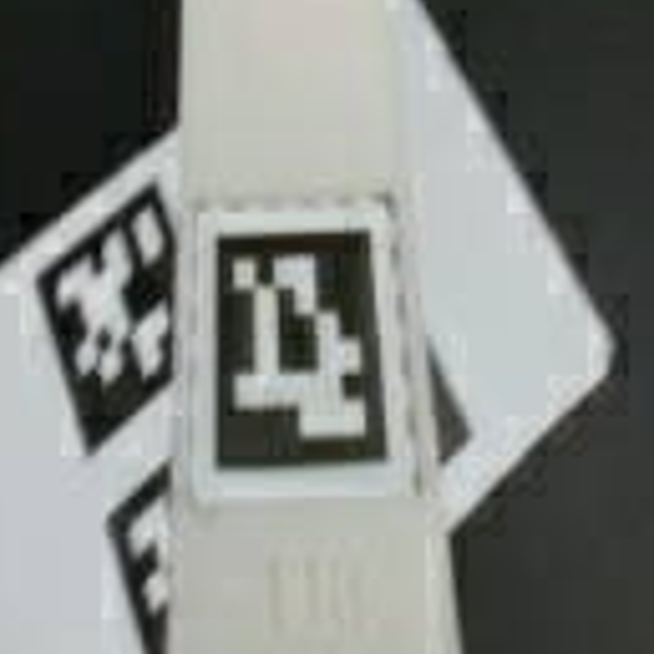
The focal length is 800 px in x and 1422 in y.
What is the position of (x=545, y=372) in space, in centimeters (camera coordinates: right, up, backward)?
(7.2, -0.9, -27.1)

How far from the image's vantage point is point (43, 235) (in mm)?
283

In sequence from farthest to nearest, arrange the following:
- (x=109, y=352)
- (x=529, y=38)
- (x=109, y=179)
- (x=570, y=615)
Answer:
1. (x=529, y=38)
2. (x=109, y=179)
3. (x=109, y=352)
4. (x=570, y=615)

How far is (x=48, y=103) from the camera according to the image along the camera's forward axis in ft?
1.004

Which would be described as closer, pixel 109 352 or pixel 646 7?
pixel 109 352

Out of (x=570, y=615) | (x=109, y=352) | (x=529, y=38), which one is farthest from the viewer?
(x=529, y=38)

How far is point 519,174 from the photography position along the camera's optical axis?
300 millimetres

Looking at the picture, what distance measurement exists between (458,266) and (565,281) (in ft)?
0.119

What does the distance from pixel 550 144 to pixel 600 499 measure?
8.4 cm

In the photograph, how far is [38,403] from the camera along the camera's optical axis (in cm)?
26.0

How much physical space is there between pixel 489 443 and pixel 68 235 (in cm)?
15.2

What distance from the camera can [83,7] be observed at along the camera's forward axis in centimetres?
32.4

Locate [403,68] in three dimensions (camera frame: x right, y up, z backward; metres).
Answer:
(0.029, 0.057, -0.316)

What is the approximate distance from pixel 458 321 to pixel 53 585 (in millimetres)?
141

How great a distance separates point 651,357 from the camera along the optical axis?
10.82 inches

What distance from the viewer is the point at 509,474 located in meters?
0.258

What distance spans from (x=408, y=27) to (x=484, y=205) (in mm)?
57

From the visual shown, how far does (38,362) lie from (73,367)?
12 millimetres

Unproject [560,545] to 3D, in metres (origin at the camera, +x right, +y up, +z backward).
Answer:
(0.071, -0.038, -0.250)

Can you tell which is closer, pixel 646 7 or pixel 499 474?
pixel 499 474

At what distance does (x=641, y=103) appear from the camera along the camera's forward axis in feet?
1.027

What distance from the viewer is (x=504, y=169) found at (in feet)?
0.986

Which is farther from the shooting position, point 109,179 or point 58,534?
point 109,179
